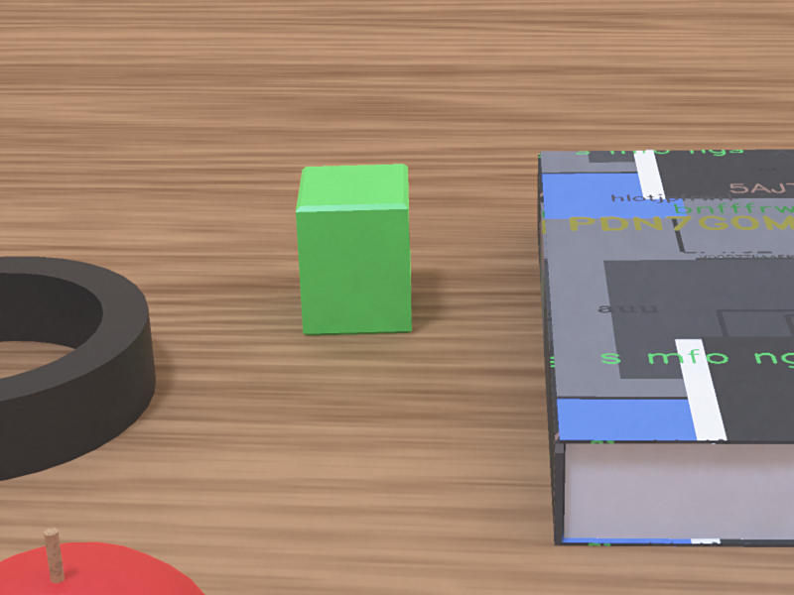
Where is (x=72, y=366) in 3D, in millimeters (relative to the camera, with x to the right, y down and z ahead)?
(-90, 19, 444)

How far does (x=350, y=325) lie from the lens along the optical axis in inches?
20.02

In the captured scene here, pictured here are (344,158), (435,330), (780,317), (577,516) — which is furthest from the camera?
(344,158)

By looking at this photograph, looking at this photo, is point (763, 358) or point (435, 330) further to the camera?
point (435, 330)

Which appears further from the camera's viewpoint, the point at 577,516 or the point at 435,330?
the point at 435,330

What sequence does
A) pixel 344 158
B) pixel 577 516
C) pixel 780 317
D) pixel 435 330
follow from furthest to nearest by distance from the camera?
pixel 344 158 → pixel 435 330 → pixel 780 317 → pixel 577 516

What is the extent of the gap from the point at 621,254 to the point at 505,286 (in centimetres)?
6.4

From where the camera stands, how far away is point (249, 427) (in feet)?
1.504

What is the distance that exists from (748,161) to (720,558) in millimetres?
204

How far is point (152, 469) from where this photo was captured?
439 millimetres

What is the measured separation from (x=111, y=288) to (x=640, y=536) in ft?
0.608

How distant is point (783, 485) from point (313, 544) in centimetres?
11.7

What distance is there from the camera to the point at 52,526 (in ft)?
1.360

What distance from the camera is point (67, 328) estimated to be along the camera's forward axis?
0.506 metres

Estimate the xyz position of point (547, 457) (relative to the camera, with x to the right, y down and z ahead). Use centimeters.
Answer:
(4.1, 4.4, 43.8)

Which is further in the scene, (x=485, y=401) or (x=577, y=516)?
(x=485, y=401)

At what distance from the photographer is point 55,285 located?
50.1cm

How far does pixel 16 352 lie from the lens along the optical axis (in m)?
0.507

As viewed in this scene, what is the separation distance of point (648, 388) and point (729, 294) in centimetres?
6.4

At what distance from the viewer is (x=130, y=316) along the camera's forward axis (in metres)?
0.472

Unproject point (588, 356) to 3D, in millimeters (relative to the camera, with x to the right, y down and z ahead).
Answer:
(51, 16, 426)

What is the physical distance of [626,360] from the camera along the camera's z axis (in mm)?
423

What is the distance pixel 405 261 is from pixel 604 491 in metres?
0.130
